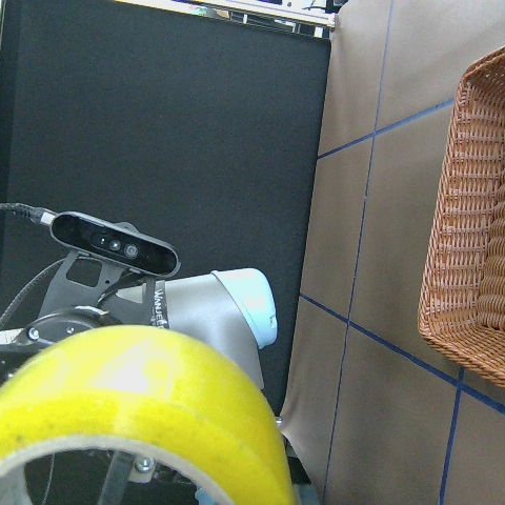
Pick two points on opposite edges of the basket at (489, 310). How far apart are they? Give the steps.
Physical size ≈ 35.4 cm
Edge pixels: (489, 55), (489, 379)
Apparent size = 379 − 55 = 324 px
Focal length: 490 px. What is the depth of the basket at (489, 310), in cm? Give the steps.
Depth = focal length × physical size / apparent size = 490 × 35.4 / 324 = 53.5 cm
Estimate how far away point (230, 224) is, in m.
1.398
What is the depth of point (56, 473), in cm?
13.2
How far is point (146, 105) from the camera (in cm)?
133.5
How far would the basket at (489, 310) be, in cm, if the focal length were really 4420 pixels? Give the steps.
Depth = focal length × physical size / apparent size = 4420 × 35.4 / 324 = 482.9 cm
